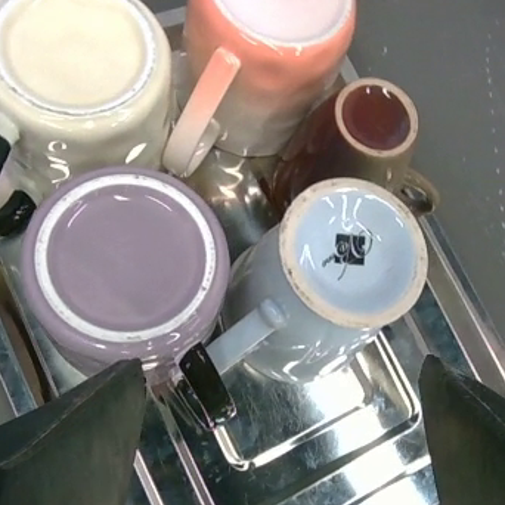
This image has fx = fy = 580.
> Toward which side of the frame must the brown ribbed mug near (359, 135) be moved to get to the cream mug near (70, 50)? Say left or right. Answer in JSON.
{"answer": "left"}
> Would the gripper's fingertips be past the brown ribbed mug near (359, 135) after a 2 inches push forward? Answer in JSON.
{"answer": false}
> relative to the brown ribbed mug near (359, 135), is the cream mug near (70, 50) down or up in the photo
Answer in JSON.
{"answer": "up"}
